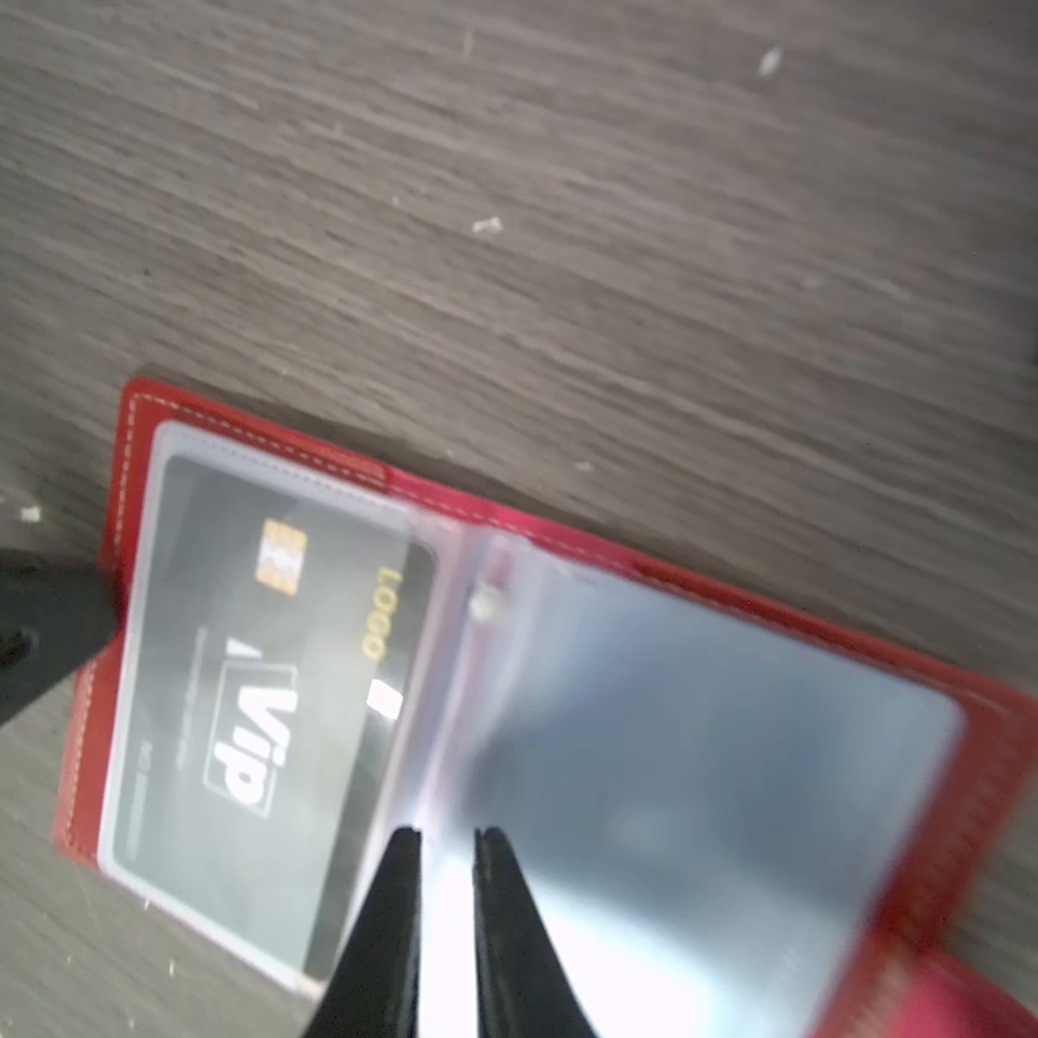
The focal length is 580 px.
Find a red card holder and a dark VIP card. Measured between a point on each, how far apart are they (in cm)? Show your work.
Red card holder: pixel (1002, 744), depth ≈ 8.3 cm
Dark VIP card: pixel (275, 621), depth ≈ 11.0 cm
Offset across the image ≈ 11.3 cm
Depth offset = 11.0 − 8.3 = 2.7 cm
Straight-line distance = √(offset across the image² + depth offset²) = √(11.3² + 2.7²) = 11.6 cm
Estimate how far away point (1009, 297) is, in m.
0.074
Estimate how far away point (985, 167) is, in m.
0.073
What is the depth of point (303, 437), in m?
0.105
